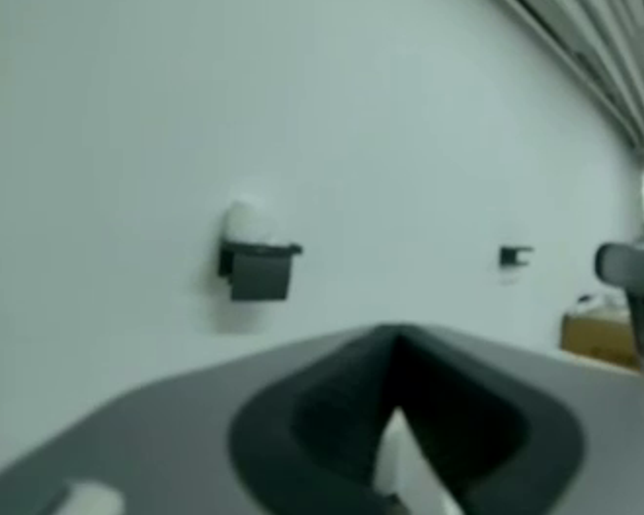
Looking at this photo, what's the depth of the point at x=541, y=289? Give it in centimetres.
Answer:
135.8 cm.
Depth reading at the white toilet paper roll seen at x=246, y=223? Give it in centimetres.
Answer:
71.5 cm.
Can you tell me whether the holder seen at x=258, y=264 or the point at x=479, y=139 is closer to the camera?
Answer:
The holder seen at x=258, y=264.
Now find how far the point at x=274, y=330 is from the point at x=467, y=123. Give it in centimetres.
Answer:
100.8 cm.
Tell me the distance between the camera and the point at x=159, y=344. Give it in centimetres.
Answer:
68.8 cm.
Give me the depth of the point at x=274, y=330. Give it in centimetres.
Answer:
79.2 cm.
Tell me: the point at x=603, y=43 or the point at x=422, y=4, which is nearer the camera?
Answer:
The point at x=422, y=4.
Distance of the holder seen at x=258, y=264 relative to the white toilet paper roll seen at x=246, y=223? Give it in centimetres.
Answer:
12.3 cm.
